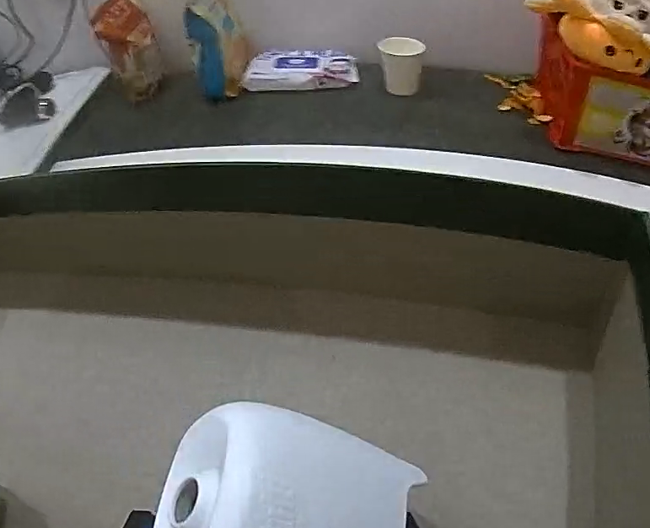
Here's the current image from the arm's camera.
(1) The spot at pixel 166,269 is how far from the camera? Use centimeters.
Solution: 18.0cm
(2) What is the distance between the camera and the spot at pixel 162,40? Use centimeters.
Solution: 94.3cm
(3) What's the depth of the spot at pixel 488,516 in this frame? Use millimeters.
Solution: 128mm
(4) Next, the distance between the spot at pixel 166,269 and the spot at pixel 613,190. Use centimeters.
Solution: 71.4cm
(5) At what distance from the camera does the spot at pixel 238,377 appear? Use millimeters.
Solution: 162mm
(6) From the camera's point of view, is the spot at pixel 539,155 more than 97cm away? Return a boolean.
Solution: false
